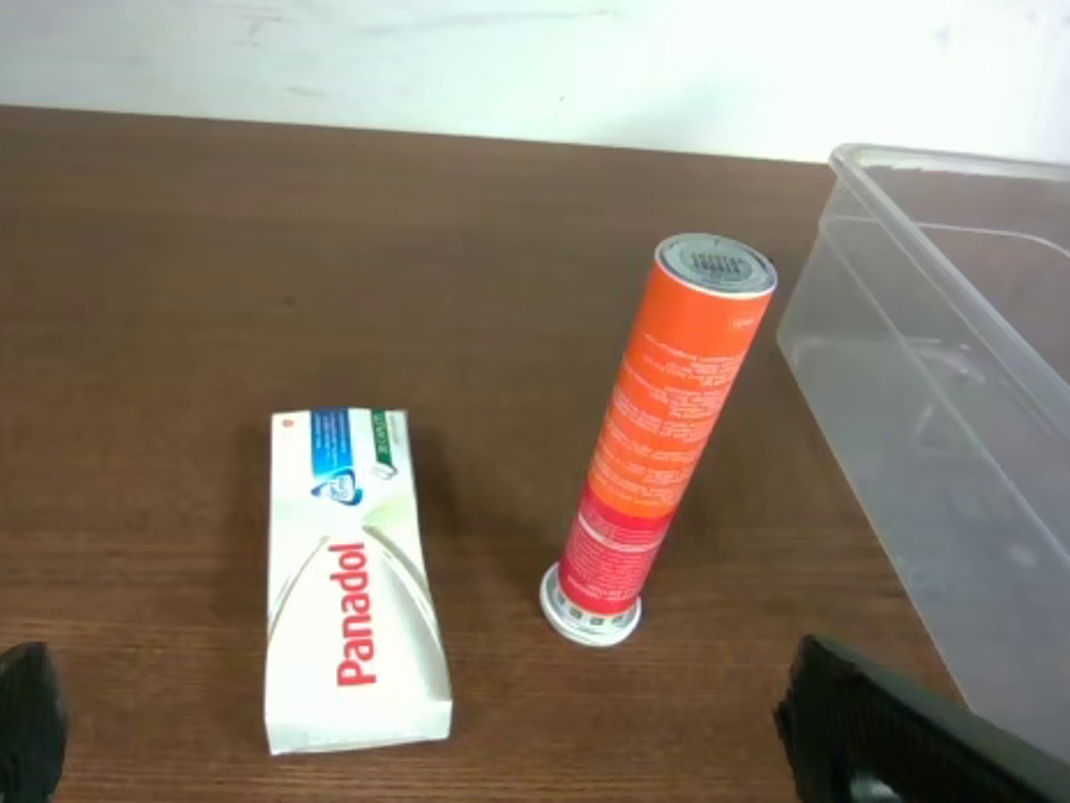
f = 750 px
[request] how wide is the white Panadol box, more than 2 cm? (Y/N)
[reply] Y
